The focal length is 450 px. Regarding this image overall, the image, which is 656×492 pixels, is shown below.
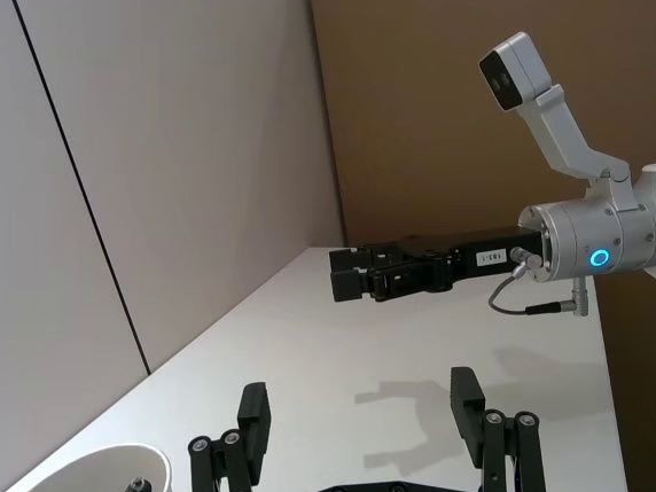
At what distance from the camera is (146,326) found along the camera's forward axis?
588 mm

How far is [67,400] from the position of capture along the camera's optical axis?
49.4 centimetres

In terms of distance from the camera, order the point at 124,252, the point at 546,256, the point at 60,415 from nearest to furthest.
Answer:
the point at 546,256 → the point at 60,415 → the point at 124,252

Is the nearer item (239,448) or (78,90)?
(239,448)

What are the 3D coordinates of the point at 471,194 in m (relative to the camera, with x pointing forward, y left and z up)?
(0.849, -0.274, 0.098)

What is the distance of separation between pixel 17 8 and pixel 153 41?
0.160 m

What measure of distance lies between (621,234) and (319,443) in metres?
0.312

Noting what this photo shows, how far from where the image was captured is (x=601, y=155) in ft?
1.000

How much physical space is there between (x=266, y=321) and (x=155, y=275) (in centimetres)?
17.4

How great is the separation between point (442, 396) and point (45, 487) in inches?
13.61

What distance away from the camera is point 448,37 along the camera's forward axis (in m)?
0.763

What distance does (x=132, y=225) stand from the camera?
1.852ft

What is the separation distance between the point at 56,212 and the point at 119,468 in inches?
11.88

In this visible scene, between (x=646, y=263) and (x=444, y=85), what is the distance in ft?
1.873

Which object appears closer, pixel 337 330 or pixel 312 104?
pixel 337 330

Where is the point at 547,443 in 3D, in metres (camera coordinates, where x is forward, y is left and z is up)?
(0.388, -0.192, -0.172)

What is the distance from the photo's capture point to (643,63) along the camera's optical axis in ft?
2.135

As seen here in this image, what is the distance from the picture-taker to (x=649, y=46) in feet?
2.095

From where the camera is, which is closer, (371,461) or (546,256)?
(546,256)

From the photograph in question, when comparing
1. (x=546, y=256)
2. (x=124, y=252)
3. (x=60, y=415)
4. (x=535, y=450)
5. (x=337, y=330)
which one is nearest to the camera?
(x=535, y=450)

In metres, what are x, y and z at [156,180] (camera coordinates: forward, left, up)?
(0.596, 0.224, 0.086)

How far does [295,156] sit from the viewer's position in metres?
0.891

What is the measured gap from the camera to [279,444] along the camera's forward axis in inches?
17.08
